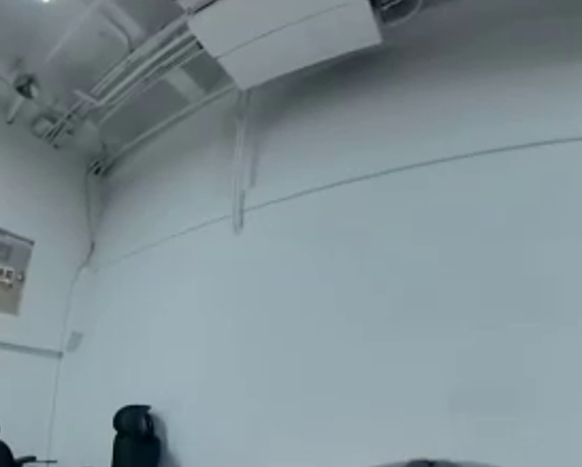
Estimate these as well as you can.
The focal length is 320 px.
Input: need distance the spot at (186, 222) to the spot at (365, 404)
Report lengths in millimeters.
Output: around 1427 mm
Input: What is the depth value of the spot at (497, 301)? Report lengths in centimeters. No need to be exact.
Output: around 86 cm
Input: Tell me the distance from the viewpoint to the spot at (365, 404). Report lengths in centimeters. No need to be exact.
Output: around 97 cm
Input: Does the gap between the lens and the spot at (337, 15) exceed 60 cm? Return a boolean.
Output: true
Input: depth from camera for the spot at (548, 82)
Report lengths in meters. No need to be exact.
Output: around 1.11 m
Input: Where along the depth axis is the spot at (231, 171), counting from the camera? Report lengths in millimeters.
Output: around 1909 mm
